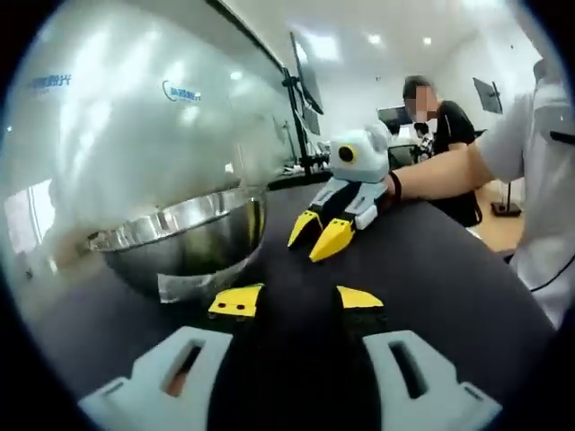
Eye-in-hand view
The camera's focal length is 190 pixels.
Along the optical axis, pixel (439, 233) is offset behind the dark table near (449, 269) by 6.4 cm.
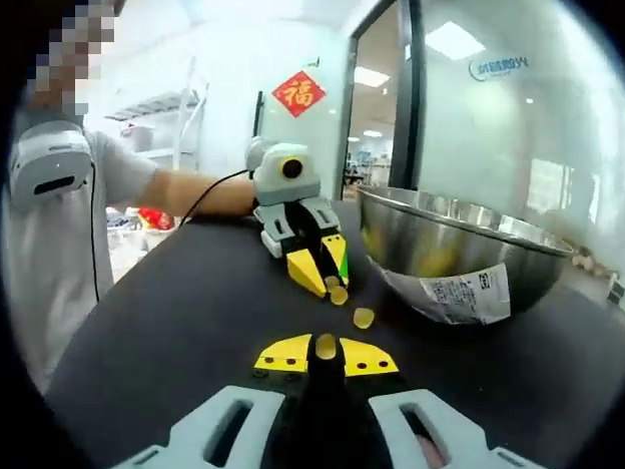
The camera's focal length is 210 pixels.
Along the optical axis, pixel (249, 111) is offset behind pixel (412, 166) by 76.6 cm.
